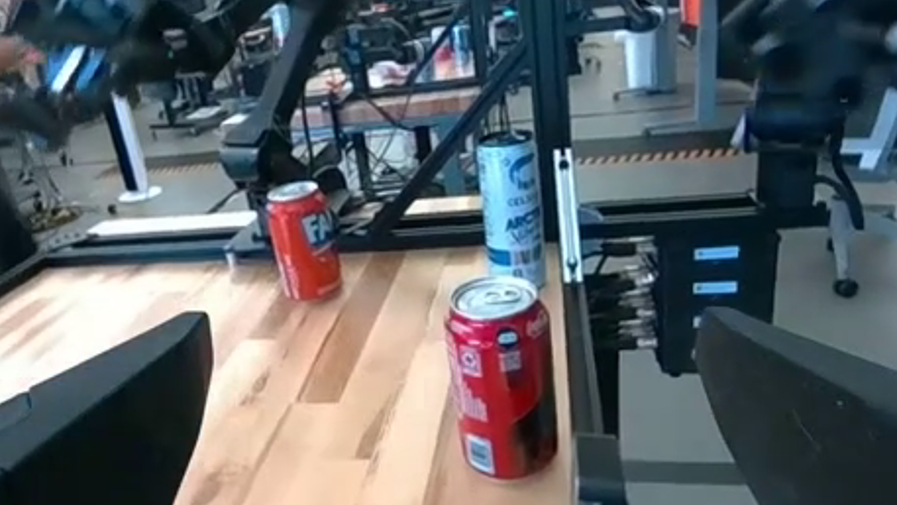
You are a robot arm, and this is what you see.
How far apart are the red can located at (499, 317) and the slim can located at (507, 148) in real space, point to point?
roughly 26.1 centimetres

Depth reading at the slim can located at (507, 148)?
It's roughly 59.8 centimetres from the lens.

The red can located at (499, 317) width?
6.2 centimetres

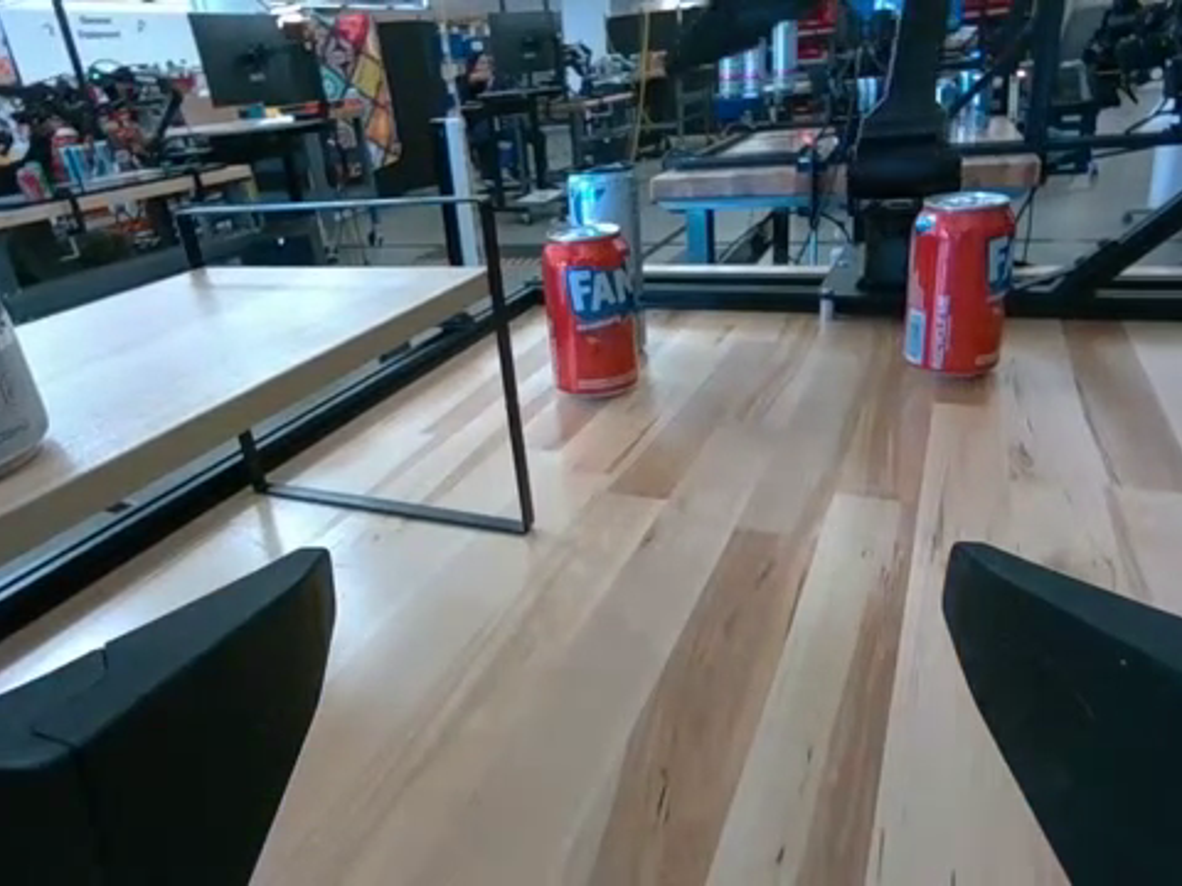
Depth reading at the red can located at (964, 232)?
It's roughly 53.3 centimetres from the lens.

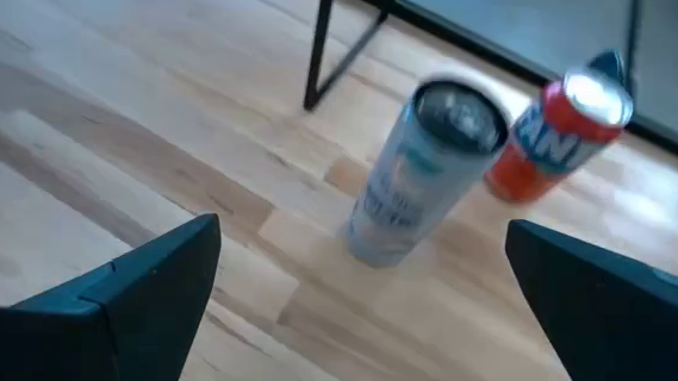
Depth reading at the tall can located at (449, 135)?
It's roughly 19.3 centimetres from the lens.

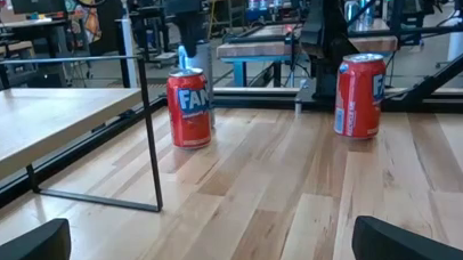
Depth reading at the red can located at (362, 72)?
It's roughly 53.3 centimetres from the lens.

